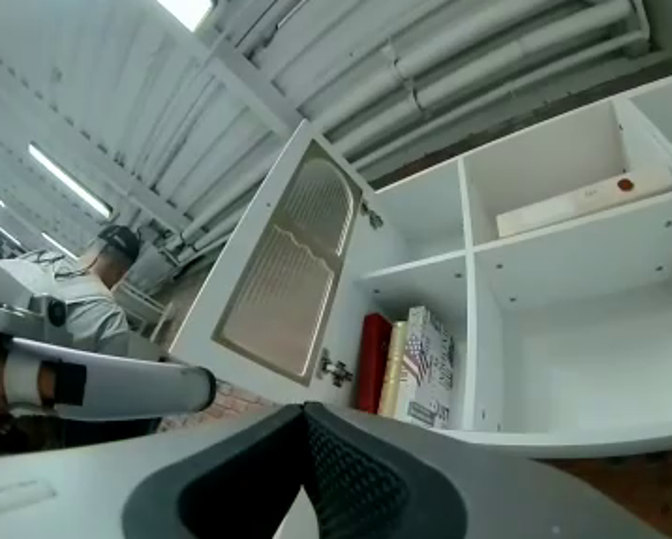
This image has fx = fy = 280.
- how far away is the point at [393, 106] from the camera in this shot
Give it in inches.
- 47.2 in
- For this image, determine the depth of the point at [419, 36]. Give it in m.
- 1.180 m
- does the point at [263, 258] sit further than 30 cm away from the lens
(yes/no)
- yes
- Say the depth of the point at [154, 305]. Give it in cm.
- 285.5 cm
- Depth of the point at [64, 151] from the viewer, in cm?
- 205.2 cm
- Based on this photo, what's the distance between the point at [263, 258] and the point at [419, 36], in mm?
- 1451 mm
